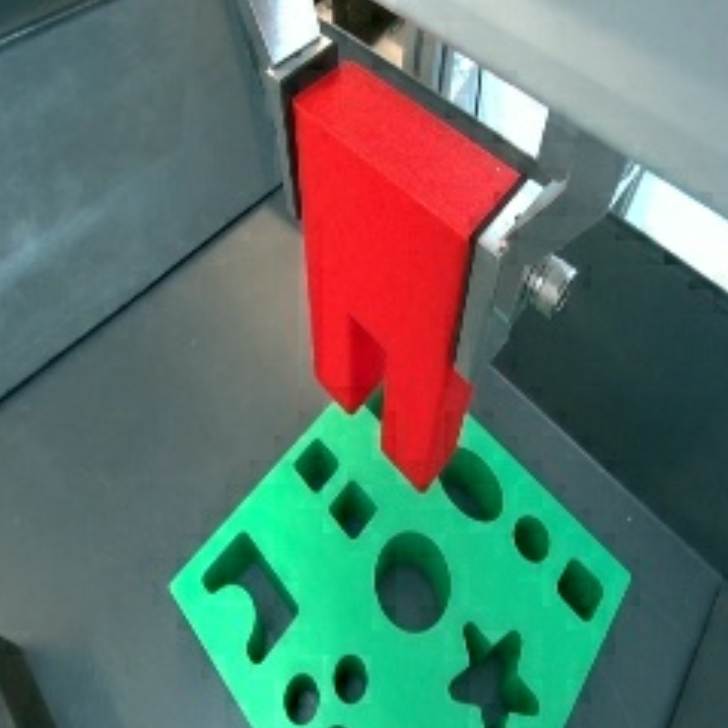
Which object, the board at (290, 525) or the block at (379, 281), has more distance to the camera? Return JSON. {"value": "board"}
Let me know the depth of the surface at (80, 318). Answer in mm. Return JSON. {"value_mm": 472}
Is the surface at (360, 208) at a shallower depth than the surface at (31, 705)? Return JSON. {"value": true}
How much more distant than the surface at (546, 1) is the surface at (190, 220), in mm? Return JSON. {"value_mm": 461}
Distance of the block at (379, 281) relative to the board at (290, 525), in mm? Return JSON. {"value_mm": 239}
Estimate how far from the lens the surface at (607, 455) is. Answer in mm. Return JSON. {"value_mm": 420}
Tell me the distance between the camera and the surface at (565, 632). Answer in mm. Return JSON. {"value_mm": 316}
